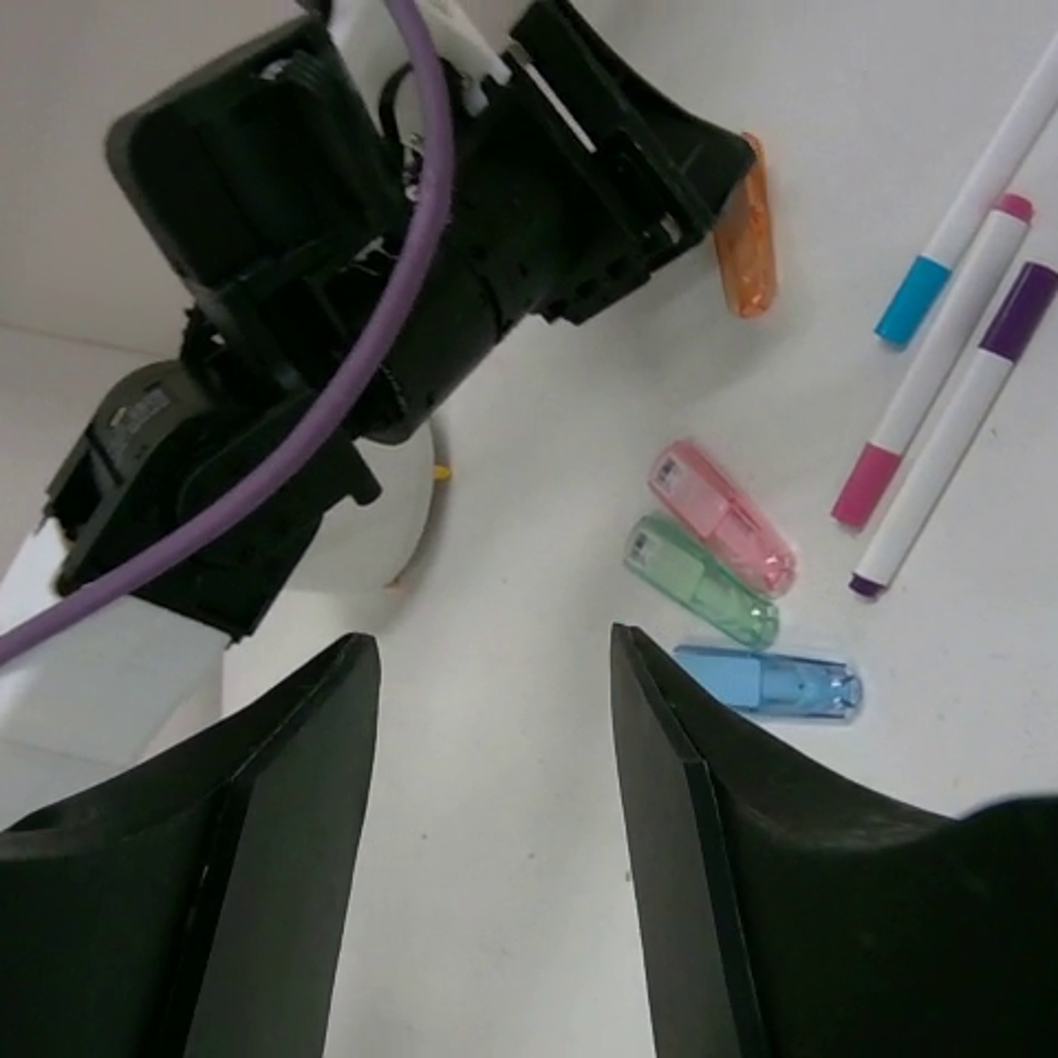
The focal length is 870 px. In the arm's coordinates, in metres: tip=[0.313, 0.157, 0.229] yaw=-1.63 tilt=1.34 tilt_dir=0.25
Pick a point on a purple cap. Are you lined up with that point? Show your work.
Purple cap: at (1012, 329)
Spot straight below the gripper: (1039, 712)
Gap right in the image ≈ 0.020 m (measured in the arm's xy plane; from this camera angle, the point appears left of the landing spot)
Gap up in the image ≈ 0.119 m
Image right, in the arm's axes = (cos(yaw), sin(yaw)) = (cos(-1.63), sin(-1.63)) = (-0.059, -0.998)
Image up, in the arm's axes = (-sin(yaw), cos(yaw)) = (0.998, -0.059)
Move = gap right * image right + gap up * image up = 0.020 * (-0.059, -0.998) + 0.119 * (0.998, -0.059) = (0.118, -0.027) m
Target = tip + move = (0.313, 0.157) + (0.118, -0.027) = (0.431, 0.130) m
Distance to move = sqrt(0.118^2 + (-0.027)^2) = 0.121 m
Lined up (within 0.02 m)? 0.121 >= 0.02, so no
